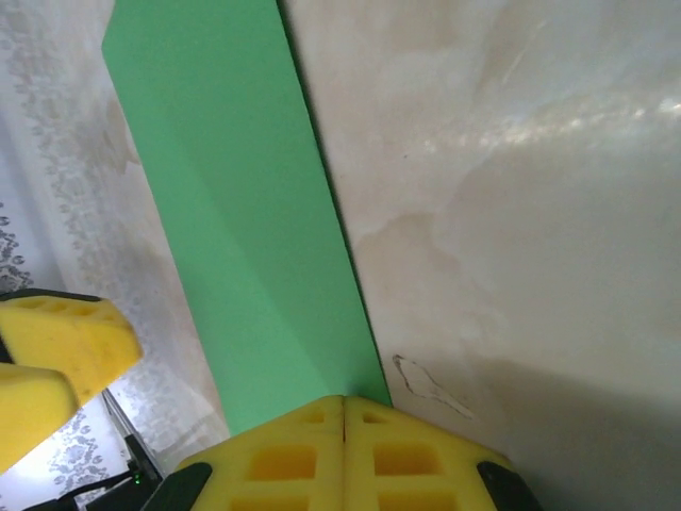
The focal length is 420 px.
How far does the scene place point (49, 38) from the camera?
0.21 meters

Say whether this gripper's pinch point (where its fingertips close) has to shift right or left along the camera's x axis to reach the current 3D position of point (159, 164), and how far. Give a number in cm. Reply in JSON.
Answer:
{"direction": "left", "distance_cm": 6.2}

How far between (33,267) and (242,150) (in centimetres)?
68.6

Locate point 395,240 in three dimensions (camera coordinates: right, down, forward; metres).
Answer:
(0.009, -0.003, 0.068)

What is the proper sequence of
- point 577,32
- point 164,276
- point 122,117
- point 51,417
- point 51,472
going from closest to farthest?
point 577,32
point 51,417
point 122,117
point 164,276
point 51,472

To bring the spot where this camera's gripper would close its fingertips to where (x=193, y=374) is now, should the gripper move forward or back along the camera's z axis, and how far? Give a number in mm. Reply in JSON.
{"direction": "forward", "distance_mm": 102}

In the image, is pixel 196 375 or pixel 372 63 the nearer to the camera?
pixel 372 63

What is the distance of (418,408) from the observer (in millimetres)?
77

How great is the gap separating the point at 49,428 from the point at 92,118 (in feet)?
0.46

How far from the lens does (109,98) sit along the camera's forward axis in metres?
0.16

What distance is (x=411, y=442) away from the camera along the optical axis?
0.232 feet

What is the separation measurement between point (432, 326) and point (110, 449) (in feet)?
2.70

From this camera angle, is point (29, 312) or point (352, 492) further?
point (29, 312)

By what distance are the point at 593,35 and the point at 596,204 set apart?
0.054ft

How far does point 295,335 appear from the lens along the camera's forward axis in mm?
103

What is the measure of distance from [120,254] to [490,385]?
0.23m

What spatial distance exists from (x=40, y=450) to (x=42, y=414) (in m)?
0.70

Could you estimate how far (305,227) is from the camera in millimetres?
85

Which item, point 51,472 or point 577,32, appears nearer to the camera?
point 577,32

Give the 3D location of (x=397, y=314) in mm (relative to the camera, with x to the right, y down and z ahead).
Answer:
(10, 9, 73)

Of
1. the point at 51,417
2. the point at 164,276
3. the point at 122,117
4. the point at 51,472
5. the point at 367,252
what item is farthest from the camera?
the point at 51,472

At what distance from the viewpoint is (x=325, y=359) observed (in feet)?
0.31

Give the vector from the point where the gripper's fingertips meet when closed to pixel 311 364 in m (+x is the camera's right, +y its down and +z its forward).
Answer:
(-0.008, -0.010, 0.008)

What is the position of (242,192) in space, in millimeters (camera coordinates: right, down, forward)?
(-24, -16, 101)

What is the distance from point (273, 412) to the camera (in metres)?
0.13

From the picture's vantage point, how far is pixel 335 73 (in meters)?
0.07

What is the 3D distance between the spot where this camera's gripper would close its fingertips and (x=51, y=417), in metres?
0.09
